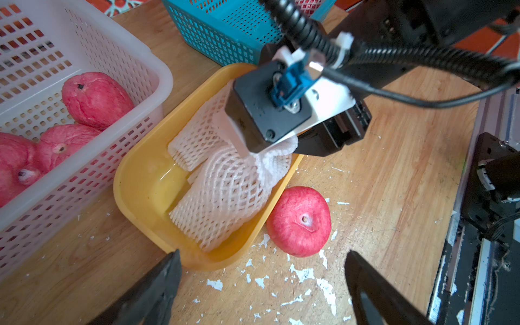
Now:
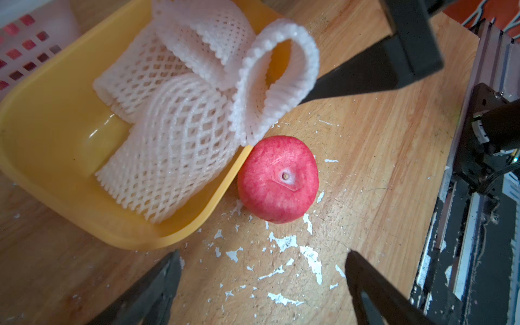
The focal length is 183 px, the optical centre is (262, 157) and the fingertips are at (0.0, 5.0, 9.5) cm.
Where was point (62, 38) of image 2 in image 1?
[155, 118]
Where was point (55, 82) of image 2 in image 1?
[148, 146]
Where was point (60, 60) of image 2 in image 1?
[154, 132]
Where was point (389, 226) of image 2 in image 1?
[398, 266]
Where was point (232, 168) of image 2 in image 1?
[265, 212]
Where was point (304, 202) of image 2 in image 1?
[319, 241]
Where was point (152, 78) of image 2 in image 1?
[207, 140]
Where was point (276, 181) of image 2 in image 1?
[298, 224]
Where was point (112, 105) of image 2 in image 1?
[177, 158]
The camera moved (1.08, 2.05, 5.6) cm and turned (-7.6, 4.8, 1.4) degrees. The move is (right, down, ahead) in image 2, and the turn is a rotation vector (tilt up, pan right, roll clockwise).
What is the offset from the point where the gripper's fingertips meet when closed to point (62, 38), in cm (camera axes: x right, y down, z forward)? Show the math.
Match in image 1: (155, 118)
Lens distortion: small
Corrected for the turn = (155, 118) rotated by (7.6, -4.8, -1.4) degrees = (127, 92)
Shift in x = 127 - 62 = 65 px
Pixels from centre = 127 - 262 = -135 px
Depth = (focal length × move right - pixels from centre × move ahead) / shift = (183 × 1.08 - (-135) × 5.6) / 65 = (197.64 - (-756)) / 65 = 953.64 / 65 = 14.7 cm
Right of the camera ≈ -16.3 cm
Down from the camera ≈ -9.0 cm
From the fingertips = (right, down, depth) - fingertips = (-16.3, -9.0, 14.7) - (0.0, 5.0, 9.5) = (-16.3, -14.0, 5.2) cm
If I closed now, would that point be between the fingertips? no
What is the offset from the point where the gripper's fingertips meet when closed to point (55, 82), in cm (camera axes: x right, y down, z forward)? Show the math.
Match in image 1: (148, 146)
Lens distortion: small
Corrected for the turn = (148, 146) rotated by (7.6, -4.8, -1.4) degrees = (123, 123)
Shift in x = 123 - 55 = 68 px
Pixels from centre = 123 - 262 = -139 px
Depth = (focal length × move right - pixels from centre × move ahead) / shift = (183 × 1.08 - (-139) × 5.6) / 68 = (197.64 - (-778.4)) / 68 = 976.04 / 68 = 14.4 cm
Right of the camera ≈ -16.5 cm
Down from the camera ≈ -5.5 cm
From the fingertips = (right, down, depth) - fingertips = (-16.5, -5.5, 14.4) - (0.0, 5.0, 9.5) = (-16.5, -10.5, 4.9) cm
If I closed now, would that point be between the fingertips? no
